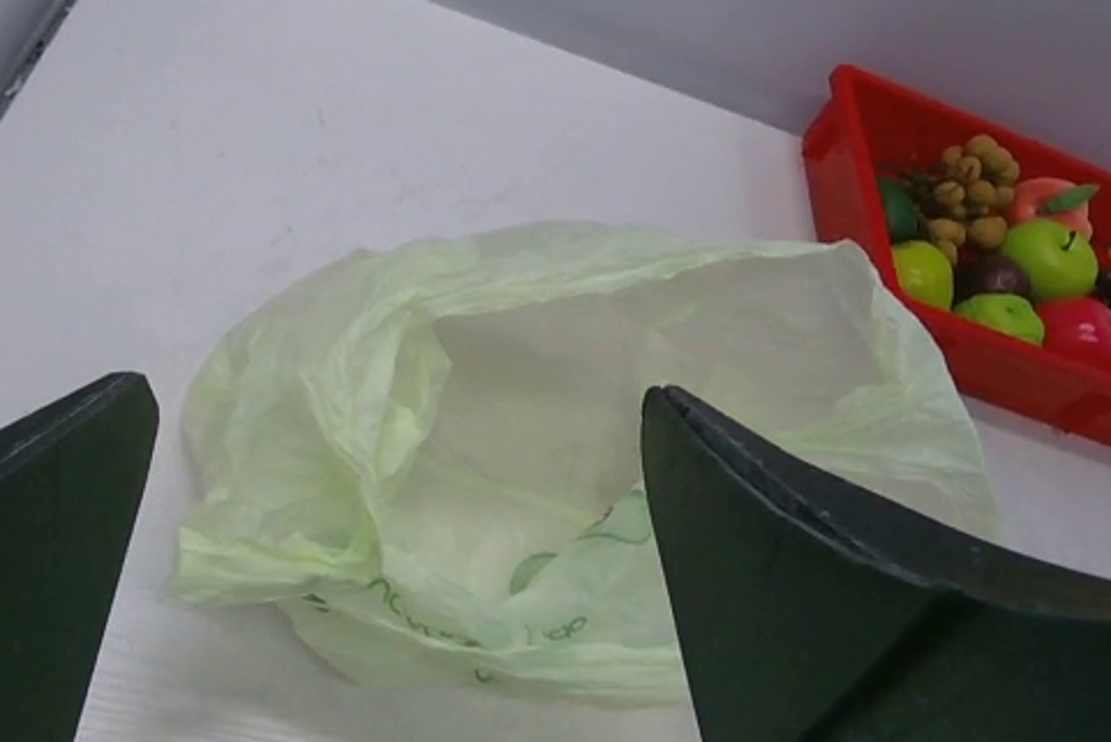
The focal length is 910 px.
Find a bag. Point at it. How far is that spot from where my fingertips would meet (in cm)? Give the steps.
Where the fingertips would meet: at (394, 402), depth ≈ 14.9 cm
Bag: at (412, 435), depth ≈ 39.4 cm
Forward = object depth − fingertip depth = 39.4 − 14.9 = 24.5 cm
Right of the fingertips ≈ 0.0 cm
Down from the fingertips ≈ 4.3 cm
Total distance = √(forward² + right² + down²) = √(24.5² + 0.0² + 4.3²) = 24.9 cm
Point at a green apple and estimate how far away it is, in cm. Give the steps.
Location: (1059, 257)
Opposite edges: (1027, 220), (1077, 295)
Apparent size = √((1077 − 1027)² + (295 − 220)²) = 90 px
Actual size ≈ 7.3 cm
Depth = focal length × actual size ÷ apparent size = 910 × 7.3 ÷ 90 = 73.8 cm
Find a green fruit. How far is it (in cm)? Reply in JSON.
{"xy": [925, 273], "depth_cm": 67.5}
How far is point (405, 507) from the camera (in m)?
0.505
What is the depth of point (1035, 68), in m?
0.814
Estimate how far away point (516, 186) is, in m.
0.691
